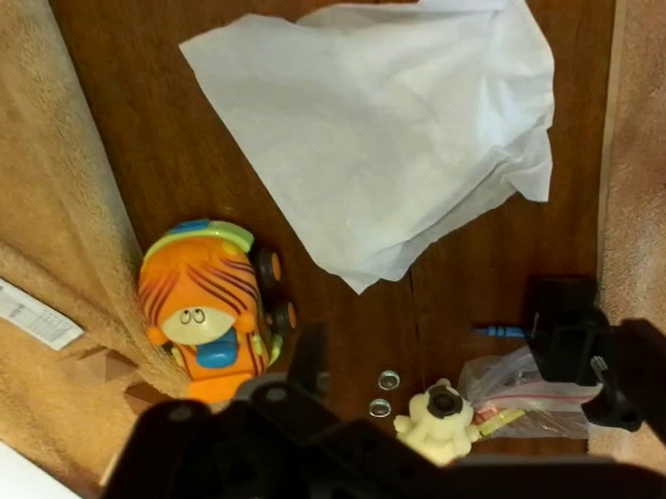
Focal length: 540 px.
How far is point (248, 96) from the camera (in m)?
0.334
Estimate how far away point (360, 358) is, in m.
0.451
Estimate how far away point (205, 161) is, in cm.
35.8
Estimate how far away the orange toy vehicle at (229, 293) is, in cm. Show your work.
Physical span ~ 9.7 cm
Endpoints: (156, 344), (278, 260)
Apparent span = sqrt((278 - 156)**2 + (344 - 260)**2) = 148 px
Distance = focal length * physical span / apparent span = 540 * 9.7 / 148 = 35.4 cm
